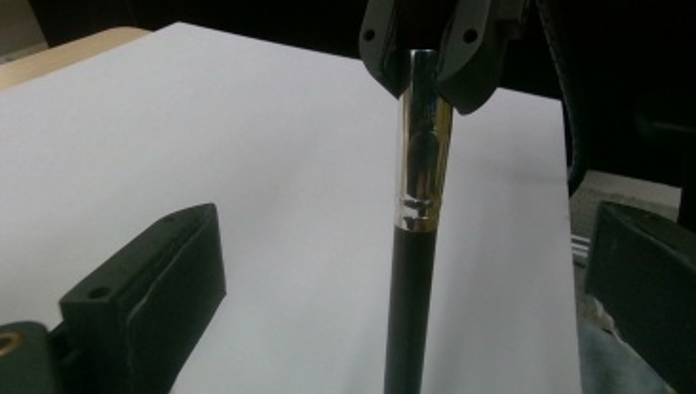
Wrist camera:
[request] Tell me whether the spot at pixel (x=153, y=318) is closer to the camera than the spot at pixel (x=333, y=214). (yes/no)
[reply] Yes
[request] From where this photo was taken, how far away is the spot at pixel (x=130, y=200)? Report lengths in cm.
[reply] 27.9
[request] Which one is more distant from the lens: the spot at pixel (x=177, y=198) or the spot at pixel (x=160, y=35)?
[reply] spot at pixel (x=160, y=35)
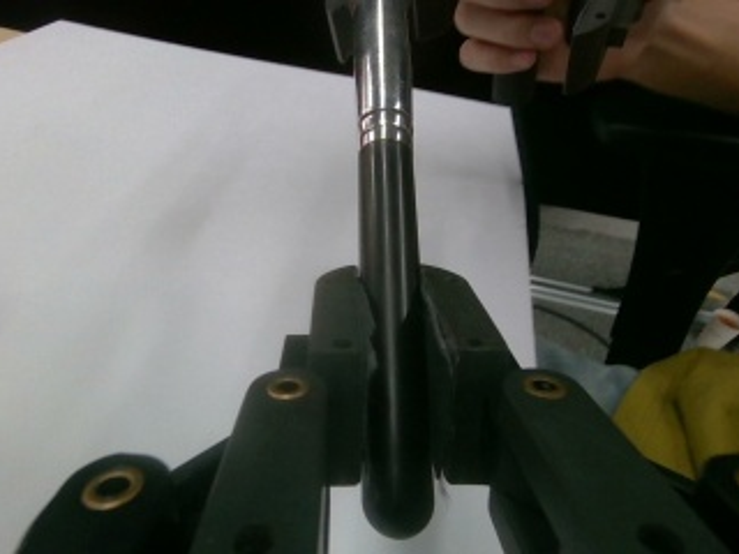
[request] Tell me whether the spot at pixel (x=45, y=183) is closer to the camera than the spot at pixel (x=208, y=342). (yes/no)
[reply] No
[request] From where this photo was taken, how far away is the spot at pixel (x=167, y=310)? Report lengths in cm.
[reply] 24.2
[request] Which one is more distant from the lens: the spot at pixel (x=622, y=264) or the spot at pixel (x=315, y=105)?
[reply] spot at pixel (x=622, y=264)
